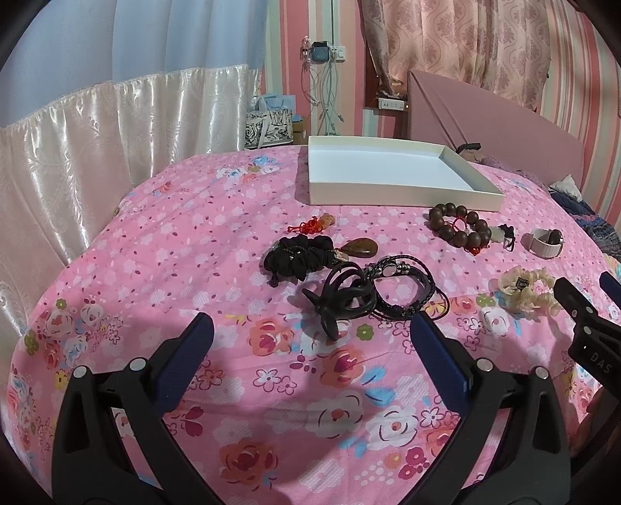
> Which would the camera see as farther away: the spot at column 416, row 274 or the bed seen at column 194, row 233?
bed seen at column 194, row 233
> Depth reading at the black scrunchie seen at column 299, row 255? I need it in cm.
22
> Of the two, the spot at column 434, row 140 and the small red knotted charm seen at column 314, row 224, which one is farther back?
spot at column 434, row 140
> Compared with the brown teardrop pendant seen at column 359, row 248, is the spot at column 325, row 49 closer to the camera? True or false?
false
> I'm wondering how far the bed seen at column 194, row 233 is from the black scrunchie seen at column 299, row 255. I need it in cm.
14
> depth from camera for the spot at column 457, row 226
I need it in cm.
29
> Say the depth of the spot at column 274, row 258. I need it in cm.
21
